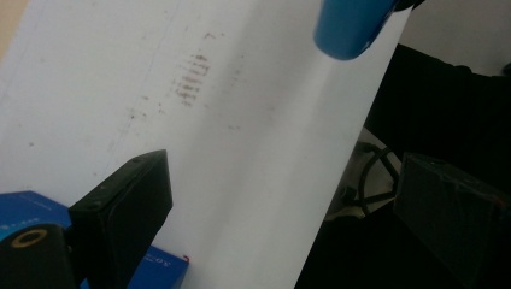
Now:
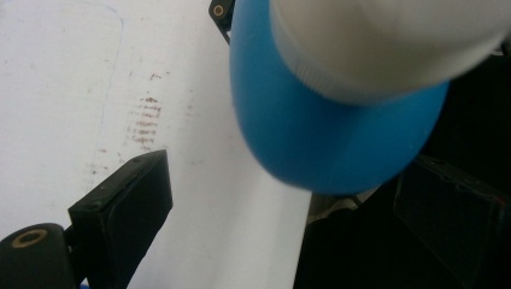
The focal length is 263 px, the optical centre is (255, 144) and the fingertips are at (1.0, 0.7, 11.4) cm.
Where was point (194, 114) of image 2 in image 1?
[241, 80]
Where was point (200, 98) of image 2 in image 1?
[250, 65]
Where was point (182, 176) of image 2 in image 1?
[216, 137]
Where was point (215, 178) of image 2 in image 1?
[248, 146]
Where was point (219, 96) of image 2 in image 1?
[269, 67]
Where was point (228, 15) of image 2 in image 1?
out of view
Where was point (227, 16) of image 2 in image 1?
out of view
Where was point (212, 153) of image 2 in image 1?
[251, 121]
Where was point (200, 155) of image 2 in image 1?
[238, 121]
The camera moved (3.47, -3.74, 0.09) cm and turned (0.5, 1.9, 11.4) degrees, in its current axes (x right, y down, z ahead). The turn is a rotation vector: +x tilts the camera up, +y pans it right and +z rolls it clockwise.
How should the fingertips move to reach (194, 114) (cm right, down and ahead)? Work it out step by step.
Same point in image 1: (241, 80)
Lens distortion: small
Corrected for the turn = (241, 80) rotated by (-0.5, -1.9, -11.4) degrees = (220, 87)
Parallax in y = 87 - 114 = -27 px
Pixels from centre = 87 - 144 = -57 px
Depth = (focal length · move down - pixels from centre · move ahead) / parallax = (263 · (-3.74) - (-57) · 0.09) / (-27) = (-983.62 - (-5.13)) / (-27) = -978.49 / (-27) = 36.2 cm
Right of the camera = (x - centre x) · depth / focal length = (194 - 255) · 36.2 / 263 = -8.4 cm
Down from the camera = (y - centre y) · depth / focal length = (114 - 144) · 36.2 / 263 = -4.1 cm
From the fingertips = (right, down, depth) - fingertips = (-8.4, -4.1, 36.2) - (1.0, 0.7, 11.4) = (-9.4, -4.8, 24.8) cm
Would closing now pinch that exact spot? no
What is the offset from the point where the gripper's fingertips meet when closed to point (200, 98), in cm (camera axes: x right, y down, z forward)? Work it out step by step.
Same point in image 1: (250, 65)
Lens distortion: small
Corrected for the turn = (250, 65) rotated by (-0.5, -1.9, -11.4) degrees = (226, 71)
Parallax in y = 71 - 98 = -27 px
Pixels from centre = 71 - 144 = -73 px
Depth = (focal length · move down - pixels from centre · move ahead) / parallax = (263 · (-3.74) - (-73) · 0.09) / (-27) = (-983.62 - (-6.57)) / (-27) = -977.05 / (-27) = 36.2 cm
Right of the camera ≈ -7.6 cm
Down from the camera ≈ -6.5 cm
From the fingertips = (right, down, depth) - fingertips = (-7.6, -6.5, 36.2) - (1.0, 0.7, 11.4) = (-8.6, -7.2, 24.8) cm
Would closing now pinch that exact spot? no
